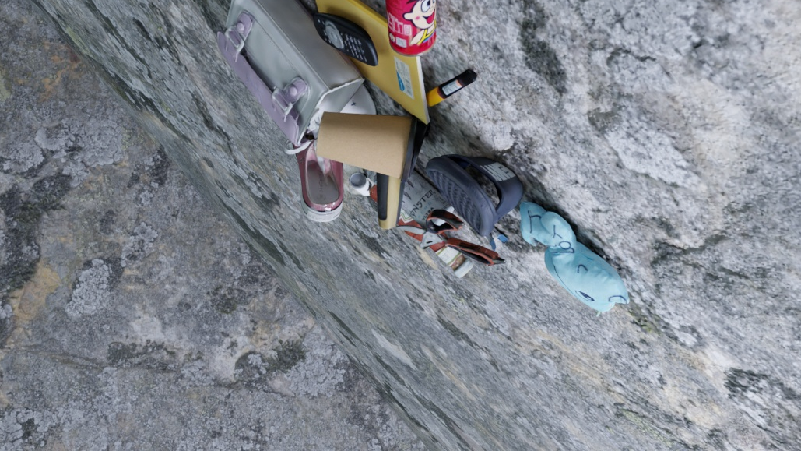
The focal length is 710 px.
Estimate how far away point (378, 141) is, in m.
0.904
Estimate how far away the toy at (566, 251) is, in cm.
87.9
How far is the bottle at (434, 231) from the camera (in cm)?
116.3
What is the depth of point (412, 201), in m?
1.070
